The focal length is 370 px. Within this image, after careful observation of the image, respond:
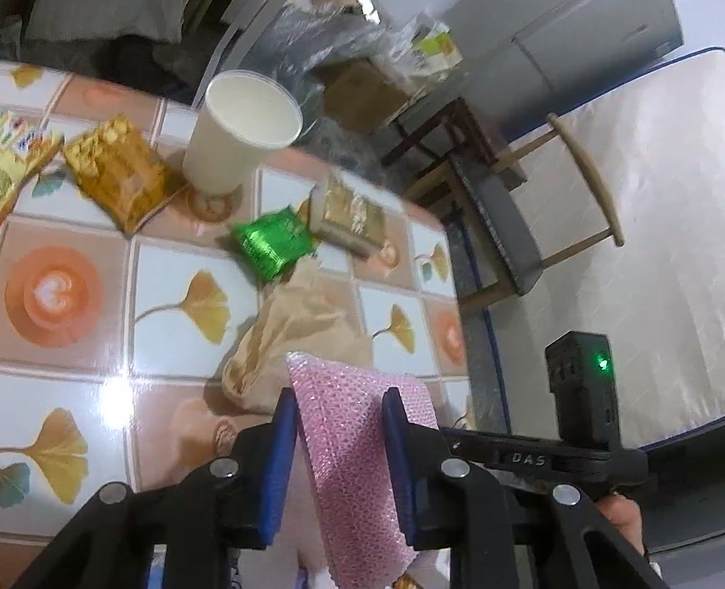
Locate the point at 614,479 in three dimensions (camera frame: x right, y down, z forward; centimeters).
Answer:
(16.6, 11.6, 17.7)

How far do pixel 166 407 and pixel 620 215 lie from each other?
5.210 ft

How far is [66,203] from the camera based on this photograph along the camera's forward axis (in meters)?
0.19

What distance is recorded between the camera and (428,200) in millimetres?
1323

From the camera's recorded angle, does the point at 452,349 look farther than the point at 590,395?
Yes

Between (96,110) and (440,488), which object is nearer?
(440,488)

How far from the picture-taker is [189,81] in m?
0.93

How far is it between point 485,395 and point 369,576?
1378 millimetres

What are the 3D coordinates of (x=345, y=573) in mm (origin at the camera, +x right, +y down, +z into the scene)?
(-4, 81, 86)

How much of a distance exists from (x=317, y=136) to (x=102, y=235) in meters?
1.19

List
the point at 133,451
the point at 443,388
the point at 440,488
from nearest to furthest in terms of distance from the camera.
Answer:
the point at 440,488, the point at 133,451, the point at 443,388

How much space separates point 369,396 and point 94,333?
17.0 cm

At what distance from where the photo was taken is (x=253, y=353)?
205 mm

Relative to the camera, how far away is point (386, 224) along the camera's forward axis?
1.388 ft

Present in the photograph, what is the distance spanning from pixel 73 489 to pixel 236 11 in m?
1.50

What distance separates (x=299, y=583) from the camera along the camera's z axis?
123 mm

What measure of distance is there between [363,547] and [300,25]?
1.42m

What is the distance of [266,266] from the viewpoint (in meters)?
0.26

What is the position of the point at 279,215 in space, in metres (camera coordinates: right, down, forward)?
(-0.067, -0.065, 0.293)

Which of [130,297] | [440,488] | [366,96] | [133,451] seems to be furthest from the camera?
[366,96]

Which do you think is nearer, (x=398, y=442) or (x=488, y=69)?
(x=398, y=442)

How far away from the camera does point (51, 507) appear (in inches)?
4.66

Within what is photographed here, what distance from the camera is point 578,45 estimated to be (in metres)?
1.20
